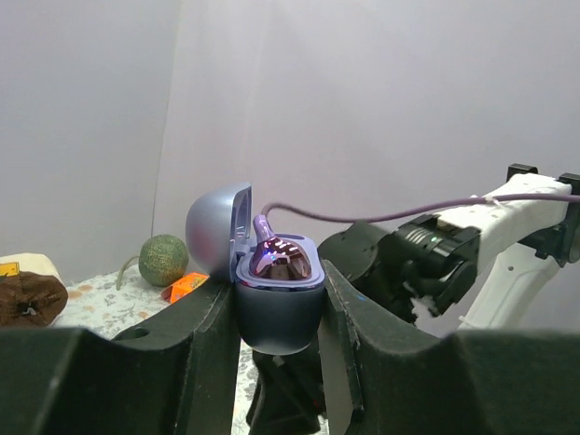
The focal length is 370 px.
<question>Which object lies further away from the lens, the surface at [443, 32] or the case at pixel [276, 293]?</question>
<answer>surface at [443, 32]</answer>
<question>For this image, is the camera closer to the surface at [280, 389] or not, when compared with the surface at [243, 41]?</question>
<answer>yes</answer>
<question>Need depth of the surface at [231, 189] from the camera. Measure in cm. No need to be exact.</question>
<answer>11</answer>
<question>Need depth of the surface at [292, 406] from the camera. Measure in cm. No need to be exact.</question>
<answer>34</answer>
